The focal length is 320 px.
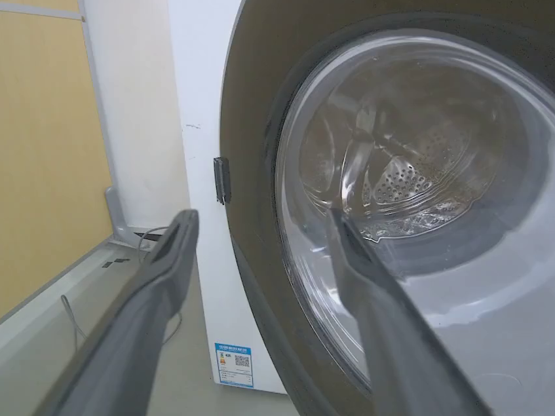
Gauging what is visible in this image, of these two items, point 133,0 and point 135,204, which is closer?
point 133,0

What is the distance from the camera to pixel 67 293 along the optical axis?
37.69 inches

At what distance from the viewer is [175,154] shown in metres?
1.03

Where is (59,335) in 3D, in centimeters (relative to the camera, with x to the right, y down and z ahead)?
(-56.9, 33.3, 80.7)

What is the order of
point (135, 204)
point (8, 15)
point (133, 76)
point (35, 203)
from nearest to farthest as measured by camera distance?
1. point (8, 15)
2. point (35, 203)
3. point (133, 76)
4. point (135, 204)

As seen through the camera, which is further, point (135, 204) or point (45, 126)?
point (135, 204)

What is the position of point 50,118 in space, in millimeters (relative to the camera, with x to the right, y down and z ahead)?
(-612, -239, 817)

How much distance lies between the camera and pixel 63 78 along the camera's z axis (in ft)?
2.75

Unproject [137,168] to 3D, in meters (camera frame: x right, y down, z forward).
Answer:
(-0.479, -0.136, 1.067)

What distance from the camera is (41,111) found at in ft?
2.60

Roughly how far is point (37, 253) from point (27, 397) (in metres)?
0.36

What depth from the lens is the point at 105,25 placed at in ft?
2.90

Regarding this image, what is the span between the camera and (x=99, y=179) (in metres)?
1.02

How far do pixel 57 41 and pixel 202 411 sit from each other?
97.2cm

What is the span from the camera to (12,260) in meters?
0.77

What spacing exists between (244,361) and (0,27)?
2.940ft

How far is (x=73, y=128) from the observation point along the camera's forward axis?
2.925 ft

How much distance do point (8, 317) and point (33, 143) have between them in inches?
17.61

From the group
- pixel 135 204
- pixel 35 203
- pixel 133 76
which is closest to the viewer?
pixel 35 203

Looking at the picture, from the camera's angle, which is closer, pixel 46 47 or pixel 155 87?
pixel 46 47

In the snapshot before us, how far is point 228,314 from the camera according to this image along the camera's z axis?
552mm

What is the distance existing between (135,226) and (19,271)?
0.42 m

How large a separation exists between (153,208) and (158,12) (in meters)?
0.62
